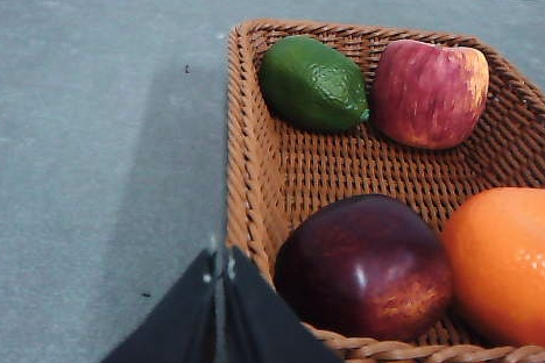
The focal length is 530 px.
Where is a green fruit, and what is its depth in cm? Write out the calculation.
Location: (312, 87)
Edge pixels: (262, 61), (368, 114)
Size in pixels = sqrt((368 - 262)**2 + (114 - 61)**2) = 119 px
True size ~ 8.1 cm
Distance = focal length * true size / size in pixels = 530 * 8.1 / 119 = 36.1 cm
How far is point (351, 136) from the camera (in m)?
0.374
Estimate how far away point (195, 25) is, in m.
0.562
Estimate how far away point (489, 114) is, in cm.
36.0
